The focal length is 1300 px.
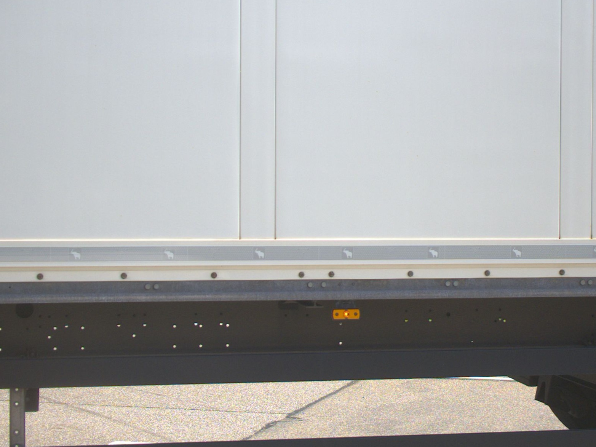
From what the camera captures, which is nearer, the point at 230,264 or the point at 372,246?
the point at 230,264

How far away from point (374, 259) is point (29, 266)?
1.23 metres

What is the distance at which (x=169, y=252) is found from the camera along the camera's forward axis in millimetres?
4926

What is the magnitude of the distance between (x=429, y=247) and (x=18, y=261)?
1.59 metres

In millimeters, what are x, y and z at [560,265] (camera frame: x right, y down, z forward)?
(975, 157, 4833)

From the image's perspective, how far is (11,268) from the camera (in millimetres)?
4521

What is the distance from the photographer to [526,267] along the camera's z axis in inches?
191

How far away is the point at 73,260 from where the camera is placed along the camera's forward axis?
462 centimetres

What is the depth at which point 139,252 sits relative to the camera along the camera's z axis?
4889 millimetres

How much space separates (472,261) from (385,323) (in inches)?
15.5

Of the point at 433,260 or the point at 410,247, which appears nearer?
the point at 433,260

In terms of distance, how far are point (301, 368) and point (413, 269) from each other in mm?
2523

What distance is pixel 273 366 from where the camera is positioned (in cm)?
717

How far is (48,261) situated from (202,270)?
535mm

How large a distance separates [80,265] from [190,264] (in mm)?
383

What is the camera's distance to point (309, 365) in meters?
7.19

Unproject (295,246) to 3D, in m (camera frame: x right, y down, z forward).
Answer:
(-0.01, 0.09, 4.99)

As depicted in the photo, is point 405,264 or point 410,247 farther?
point 410,247

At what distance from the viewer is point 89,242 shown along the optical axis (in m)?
4.88

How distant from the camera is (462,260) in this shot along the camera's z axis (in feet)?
15.6

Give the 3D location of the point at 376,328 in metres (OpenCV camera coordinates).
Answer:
(0.29, 0.38, 4.81)
